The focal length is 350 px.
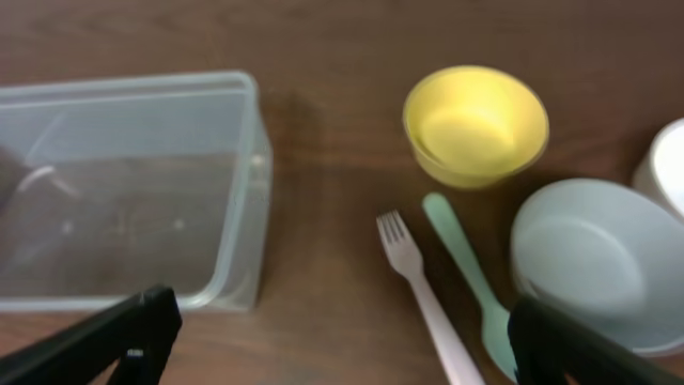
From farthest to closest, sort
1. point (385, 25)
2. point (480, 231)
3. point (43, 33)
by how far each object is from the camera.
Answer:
point (43, 33)
point (385, 25)
point (480, 231)

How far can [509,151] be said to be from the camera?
336 millimetres

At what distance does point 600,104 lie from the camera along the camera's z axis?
1.159 feet

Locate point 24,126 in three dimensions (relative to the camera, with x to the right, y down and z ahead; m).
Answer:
(-0.296, -0.061, 0.323)

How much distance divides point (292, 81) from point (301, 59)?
0.126 feet

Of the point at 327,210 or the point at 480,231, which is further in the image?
the point at 327,210

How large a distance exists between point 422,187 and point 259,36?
0.304m

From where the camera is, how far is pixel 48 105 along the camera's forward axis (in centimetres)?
30.1

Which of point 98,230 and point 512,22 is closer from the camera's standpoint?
point 98,230

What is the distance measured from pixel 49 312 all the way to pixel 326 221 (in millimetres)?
263

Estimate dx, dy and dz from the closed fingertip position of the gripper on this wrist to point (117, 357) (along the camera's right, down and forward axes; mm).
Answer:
(-47, 0, -22)

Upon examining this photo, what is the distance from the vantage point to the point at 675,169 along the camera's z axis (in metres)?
0.300

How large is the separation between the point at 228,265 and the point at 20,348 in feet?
0.795

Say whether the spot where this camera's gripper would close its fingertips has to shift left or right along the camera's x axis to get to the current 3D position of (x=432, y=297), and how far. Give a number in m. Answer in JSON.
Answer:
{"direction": "right", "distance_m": 0.075}

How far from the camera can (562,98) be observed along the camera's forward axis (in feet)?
1.185

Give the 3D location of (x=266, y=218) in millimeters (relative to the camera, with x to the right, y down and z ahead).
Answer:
(-68, 26, 329)

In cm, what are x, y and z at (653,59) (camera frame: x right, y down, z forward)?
(34.2, -14.3, 37.4)

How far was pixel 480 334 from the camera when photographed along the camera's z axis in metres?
0.266

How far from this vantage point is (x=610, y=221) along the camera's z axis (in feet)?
0.903

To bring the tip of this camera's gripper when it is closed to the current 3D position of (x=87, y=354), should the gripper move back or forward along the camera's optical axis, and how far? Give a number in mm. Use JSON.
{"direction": "back", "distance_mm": 31}

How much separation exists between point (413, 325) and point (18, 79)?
23.62 inches

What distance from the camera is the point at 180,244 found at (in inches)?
12.94

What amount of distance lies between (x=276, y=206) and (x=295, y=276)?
0.072 m

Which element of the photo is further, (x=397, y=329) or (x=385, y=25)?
(x=385, y=25)

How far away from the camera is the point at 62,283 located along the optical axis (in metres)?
0.323

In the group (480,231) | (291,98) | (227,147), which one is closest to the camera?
(480,231)

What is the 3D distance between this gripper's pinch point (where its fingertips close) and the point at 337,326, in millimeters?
199
